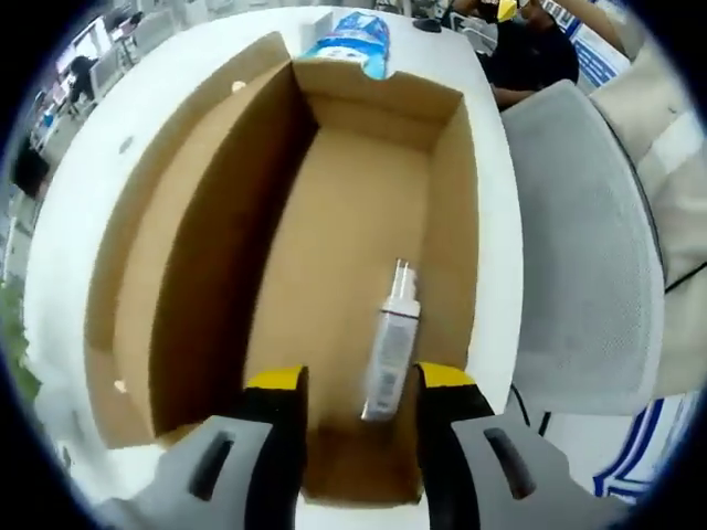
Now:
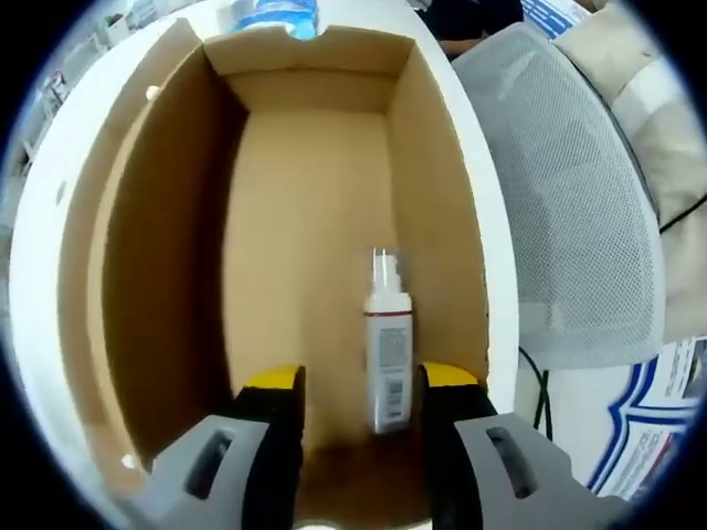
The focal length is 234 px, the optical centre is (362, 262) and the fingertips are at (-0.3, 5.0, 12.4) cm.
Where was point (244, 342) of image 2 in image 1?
[271, 326]
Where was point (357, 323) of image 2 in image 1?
[370, 322]
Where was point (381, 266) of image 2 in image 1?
[402, 276]
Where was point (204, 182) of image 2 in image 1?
[272, 177]
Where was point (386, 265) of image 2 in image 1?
[405, 276]
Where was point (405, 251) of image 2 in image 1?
[423, 268]
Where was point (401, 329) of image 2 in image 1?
[407, 331]
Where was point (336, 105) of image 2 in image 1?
[391, 138]
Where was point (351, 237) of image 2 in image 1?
[380, 253]
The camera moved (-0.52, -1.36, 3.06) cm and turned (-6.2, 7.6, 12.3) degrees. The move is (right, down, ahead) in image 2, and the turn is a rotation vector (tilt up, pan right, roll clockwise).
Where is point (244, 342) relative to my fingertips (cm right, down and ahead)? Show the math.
In image 1: (271, 326)
Lens distortion: too large to triangulate
Depth by eye ≈ 13.4 cm
Right of the camera ≈ -7.8 cm
Down from the camera ≈ 5.3 cm
From the fingertips = (right, down, depth) - fingertips = (-7.8, 5.3, 13.4) - (-0.3, 5.0, 12.4) = (-7.5, 0.3, 1.0) cm
Between the fingers? no
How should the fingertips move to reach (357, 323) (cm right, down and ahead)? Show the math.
In image 1: (370, 322)
Lens distortion: small
Corrected for the turn = (370, 322) rotated by (6.2, -7.6, -12.3) degrees = (349, 296)
Shift in y = 296 - 323 = -27 px
Pixels from centre = 296 - 262 = 34 px
Depth = (focal length * move down - pixels from centre * move ahead) / shift = (234 * (-1.36) - 34 * 3.06) / (-27) = (-318.24 - 104.04) / (-27) = -422.28 / (-27) = 15.6 cm
Right of the camera = (x - centre x) * depth / focal length = (357 - 362) * 15.6 / 234 = -0.3 cm
Down from the camera = (y - centre y) * depth / focal length = (323 - 262) * 15.6 / 234 = 4.1 cm
From the fingertips = (right, down, depth) - fingertips = (-0.3, 4.1, 15.6) - (-0.3, 5.0, 12.4) = (0.0, -0.9, 3.2) cm
Between the fingers? no
